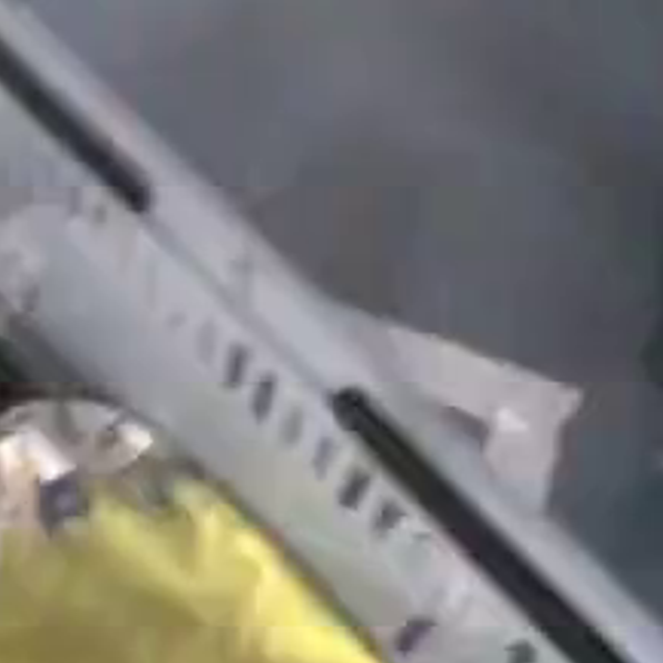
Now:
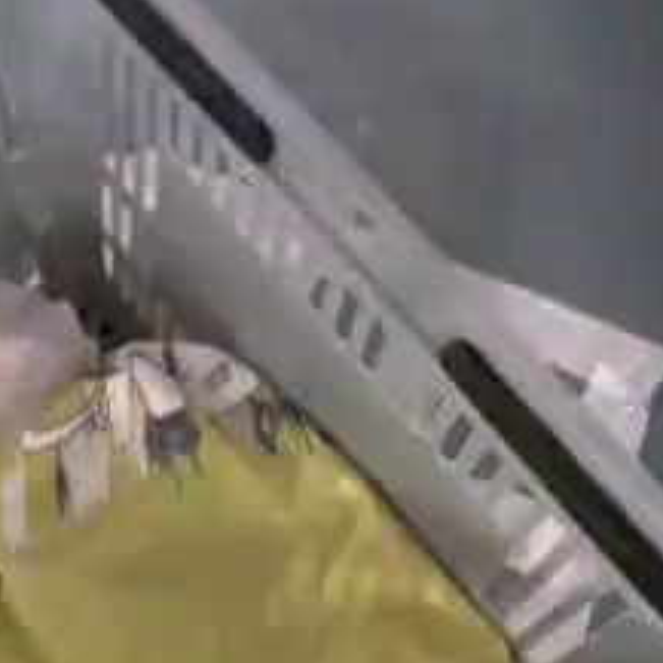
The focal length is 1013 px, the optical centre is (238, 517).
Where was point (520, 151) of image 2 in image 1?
[413, 199]
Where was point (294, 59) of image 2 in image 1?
[184, 115]
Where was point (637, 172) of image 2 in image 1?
[528, 216]
